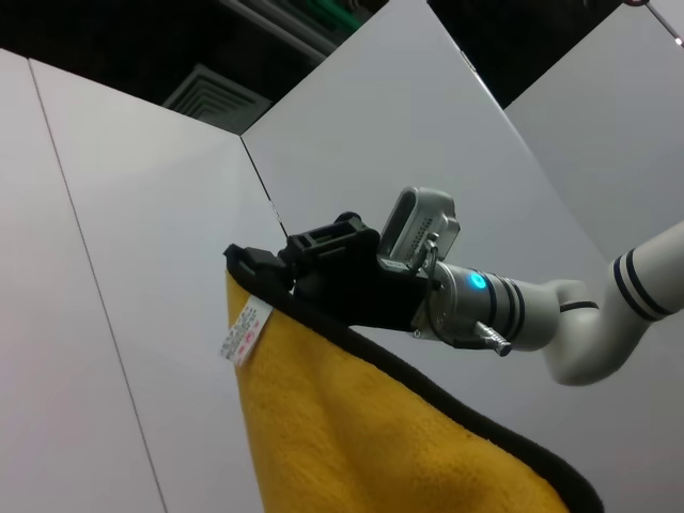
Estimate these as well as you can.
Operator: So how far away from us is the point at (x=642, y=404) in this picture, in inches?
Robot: 28.9 inches
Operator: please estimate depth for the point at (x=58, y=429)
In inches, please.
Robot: 21.3 inches
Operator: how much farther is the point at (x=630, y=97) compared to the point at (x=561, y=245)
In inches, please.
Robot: 19.5 inches
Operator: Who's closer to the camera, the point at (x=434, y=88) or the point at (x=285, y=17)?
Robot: The point at (x=434, y=88)
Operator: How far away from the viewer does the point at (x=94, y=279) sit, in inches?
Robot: 26.5 inches
